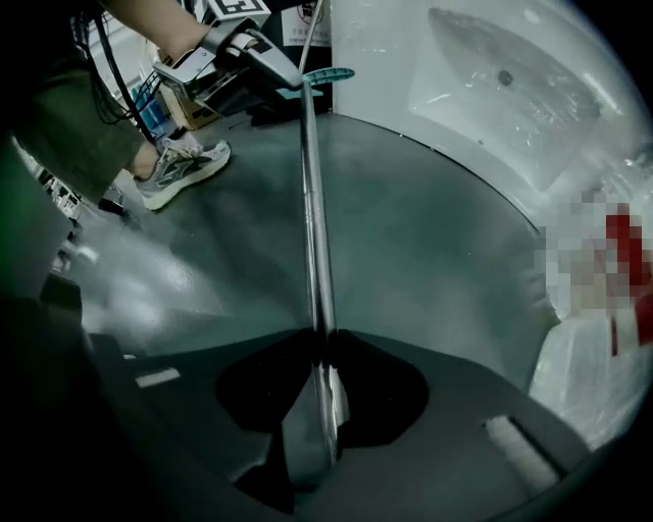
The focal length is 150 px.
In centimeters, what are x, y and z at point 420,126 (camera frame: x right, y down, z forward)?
(27.4, -37.6, 33.0)

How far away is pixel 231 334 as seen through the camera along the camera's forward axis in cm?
16.6

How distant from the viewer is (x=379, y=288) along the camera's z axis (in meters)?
0.188

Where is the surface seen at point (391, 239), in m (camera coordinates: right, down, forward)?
(0.095, -0.024, 0.219)

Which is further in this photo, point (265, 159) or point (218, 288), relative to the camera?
point (265, 159)

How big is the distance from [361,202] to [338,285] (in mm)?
150

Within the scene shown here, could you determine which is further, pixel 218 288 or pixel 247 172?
pixel 247 172

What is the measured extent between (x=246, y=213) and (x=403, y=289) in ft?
0.921

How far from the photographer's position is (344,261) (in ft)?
0.675

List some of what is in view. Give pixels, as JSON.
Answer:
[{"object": "handle", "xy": [314, 204]}]

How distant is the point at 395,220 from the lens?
234 mm

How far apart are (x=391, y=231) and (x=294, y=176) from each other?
0.717 feet

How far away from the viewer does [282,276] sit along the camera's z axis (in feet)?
0.656

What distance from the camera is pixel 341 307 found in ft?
0.587

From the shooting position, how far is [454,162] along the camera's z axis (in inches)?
12.97

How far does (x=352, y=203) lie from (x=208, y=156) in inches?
15.31

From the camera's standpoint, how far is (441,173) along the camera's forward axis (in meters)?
0.298

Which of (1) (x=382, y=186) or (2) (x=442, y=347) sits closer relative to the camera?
(2) (x=442, y=347)
